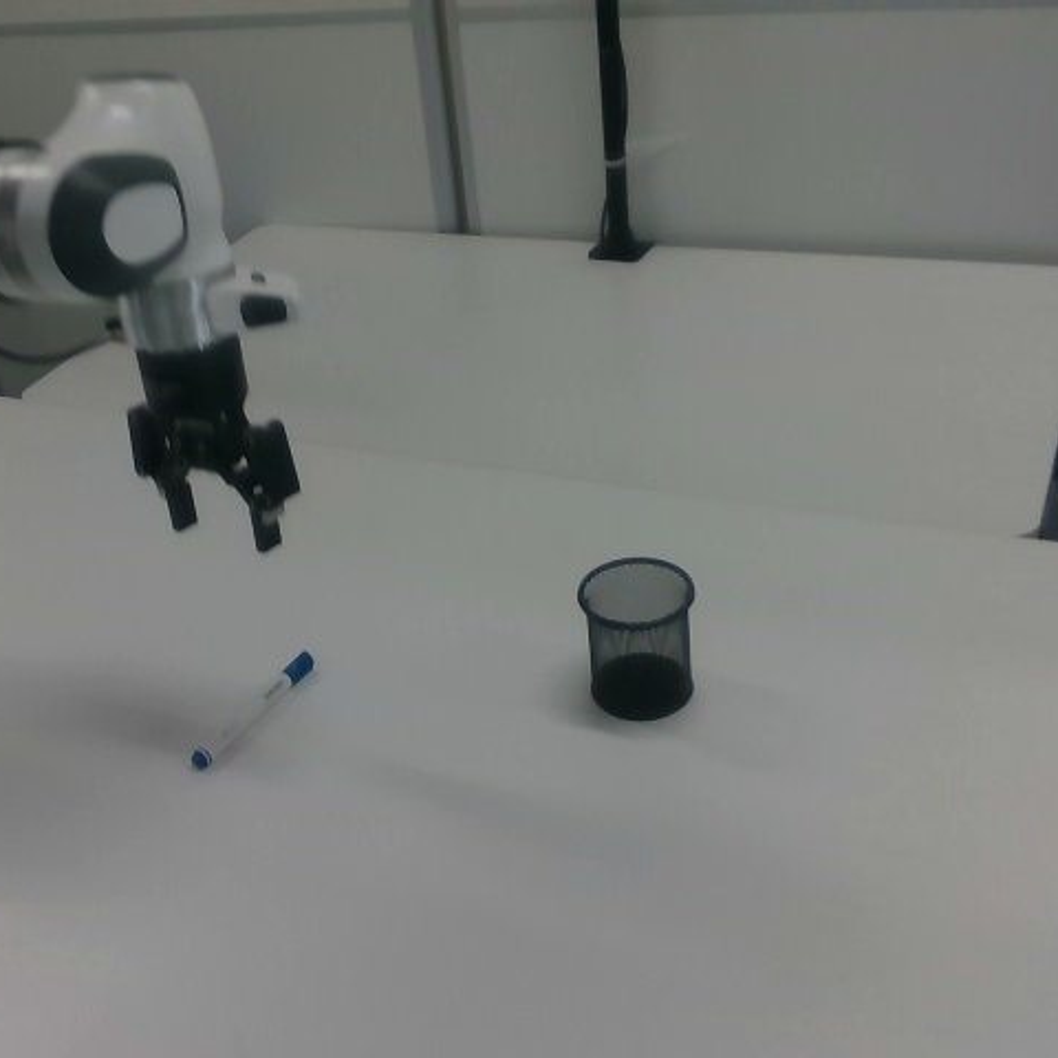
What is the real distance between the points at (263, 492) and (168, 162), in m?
0.240
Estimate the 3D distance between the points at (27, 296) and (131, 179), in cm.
10.7
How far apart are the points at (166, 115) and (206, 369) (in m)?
0.174
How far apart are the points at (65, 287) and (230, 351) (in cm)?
15.5
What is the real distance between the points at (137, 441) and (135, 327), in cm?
13.2
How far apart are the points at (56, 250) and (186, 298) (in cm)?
12.3
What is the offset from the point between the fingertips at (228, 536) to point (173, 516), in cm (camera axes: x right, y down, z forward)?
-4.5, -1.6, 1.3
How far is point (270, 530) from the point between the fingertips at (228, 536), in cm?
6.0
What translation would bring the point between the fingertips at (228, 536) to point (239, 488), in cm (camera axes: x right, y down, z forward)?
1.6, -3.6, -5.5
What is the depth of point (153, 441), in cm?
104.0
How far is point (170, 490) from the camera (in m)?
1.045
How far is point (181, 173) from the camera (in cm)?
88.2
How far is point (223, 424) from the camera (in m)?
0.967
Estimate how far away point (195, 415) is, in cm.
95.5
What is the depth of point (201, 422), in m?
0.980
